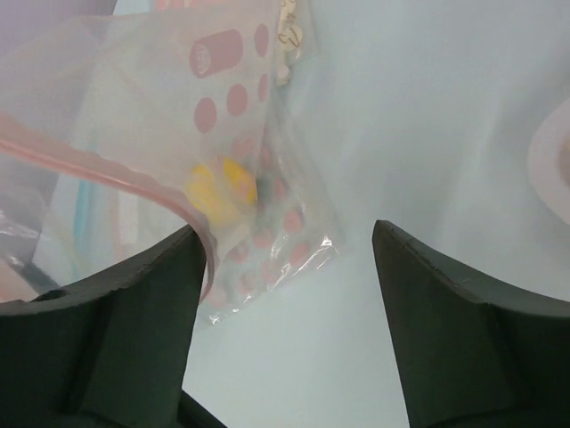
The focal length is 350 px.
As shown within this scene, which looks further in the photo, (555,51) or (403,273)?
(555,51)

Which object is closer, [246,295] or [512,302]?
[512,302]

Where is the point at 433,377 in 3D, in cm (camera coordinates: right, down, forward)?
(3.8, 5.1, 9.1)

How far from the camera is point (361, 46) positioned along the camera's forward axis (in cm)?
41.1

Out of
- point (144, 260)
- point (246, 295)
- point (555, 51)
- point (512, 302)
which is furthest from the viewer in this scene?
point (246, 295)

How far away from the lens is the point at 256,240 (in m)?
0.41

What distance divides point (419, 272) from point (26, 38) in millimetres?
716

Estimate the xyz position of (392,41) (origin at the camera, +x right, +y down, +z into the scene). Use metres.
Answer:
(0.112, -0.170, 0.393)

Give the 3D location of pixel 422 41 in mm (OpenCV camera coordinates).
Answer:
(140, -162, 376)

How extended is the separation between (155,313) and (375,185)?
11.72 inches

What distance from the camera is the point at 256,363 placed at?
0.38 metres

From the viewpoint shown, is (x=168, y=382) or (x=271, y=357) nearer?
(x=168, y=382)

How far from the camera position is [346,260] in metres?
0.36

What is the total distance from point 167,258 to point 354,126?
323 mm

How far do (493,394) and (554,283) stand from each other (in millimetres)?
272

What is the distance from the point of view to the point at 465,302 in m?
0.07

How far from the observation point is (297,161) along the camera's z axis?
1.363 ft

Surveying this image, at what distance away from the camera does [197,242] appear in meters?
0.13

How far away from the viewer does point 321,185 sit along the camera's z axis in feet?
1.29

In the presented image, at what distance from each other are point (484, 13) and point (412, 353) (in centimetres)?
37.1

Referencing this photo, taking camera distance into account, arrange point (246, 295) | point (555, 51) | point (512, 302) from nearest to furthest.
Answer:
1. point (512, 302)
2. point (555, 51)
3. point (246, 295)

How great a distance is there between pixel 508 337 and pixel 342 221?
31.1cm

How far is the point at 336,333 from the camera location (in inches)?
13.60
